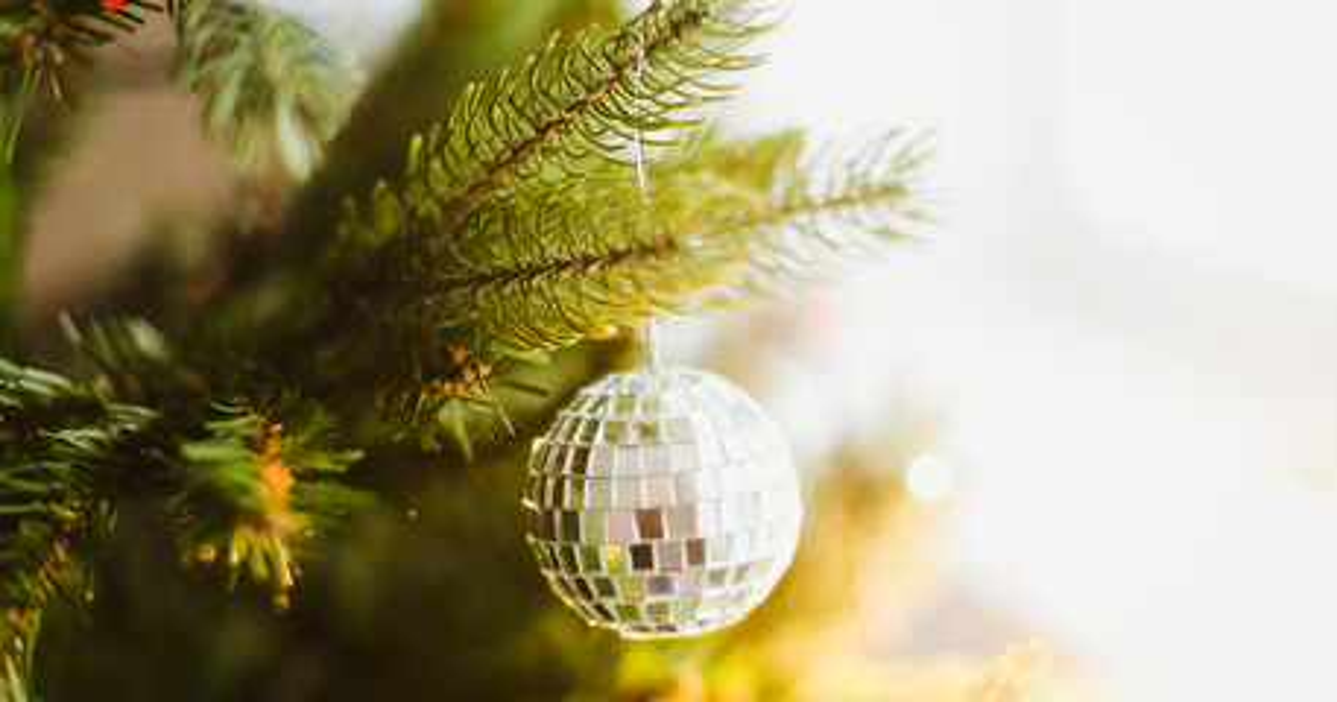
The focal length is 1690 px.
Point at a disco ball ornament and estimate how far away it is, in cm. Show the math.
Location: (662, 504)
Endpoints: (530, 472), (797, 533)
Size in pixels = √((797 - 530)² + (533 - 472)²) = 274 px
True size ≈ 5.1 cm
Depth = focal length · true size / size in pixels = 1690 · 5.1 / 274 = 31.5 cm
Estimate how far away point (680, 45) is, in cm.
27.7
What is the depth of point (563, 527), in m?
0.315
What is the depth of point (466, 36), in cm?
41.8
